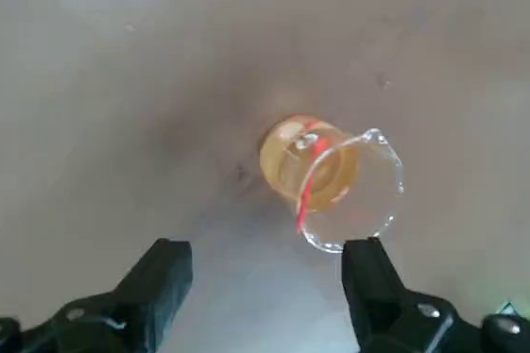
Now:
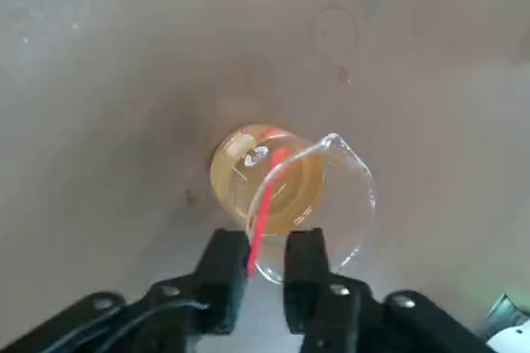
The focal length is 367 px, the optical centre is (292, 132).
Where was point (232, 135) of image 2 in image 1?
[284, 122]
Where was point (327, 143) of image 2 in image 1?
[368, 137]
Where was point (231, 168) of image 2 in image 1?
[284, 149]
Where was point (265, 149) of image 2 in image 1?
[314, 136]
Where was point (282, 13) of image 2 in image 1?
[335, 22]
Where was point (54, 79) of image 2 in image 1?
[147, 61]
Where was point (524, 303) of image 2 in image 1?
[528, 312]
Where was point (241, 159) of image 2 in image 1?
[293, 143]
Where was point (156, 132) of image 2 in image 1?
[220, 113]
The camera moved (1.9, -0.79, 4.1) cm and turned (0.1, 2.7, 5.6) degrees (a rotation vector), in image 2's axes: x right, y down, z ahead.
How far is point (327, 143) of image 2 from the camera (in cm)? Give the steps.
Same point in image 1: (368, 137)
Lens distortion: small
Corrected for the turn = (368, 137) rotated by (-0.1, -2.7, -5.6) degrees = (350, 131)
Parallax in x = 350 − 327 = 23 px
Pixels from centre = 350 − 292 = 58 px
Depth = (focal length × move right − pixels from centre × move ahead) / parallax = (367 × 1.9 − 58 × 4.1) / 23 = (697.3 − 237.8) / 23 = 459.5 / 23 = 20.0 cm
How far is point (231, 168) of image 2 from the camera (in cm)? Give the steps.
Same point in image 1: (284, 149)
Lens distortion: small
Corrected for the turn = (284, 149) rotated by (-0.1, -2.7, -5.6) degrees = (268, 151)
Parallax in x = 268 − 231 = 37 px
Pixels from centre = 268 − 292 = -24 px
Depth = (focal length × move right − pixels from centre × move ahead) / parallax = (367 × 1.9 − (-24) × 4.1) / 37 = (697.3 − (-98.4)) / 37 = 795.7 / 37 = 21.5 cm
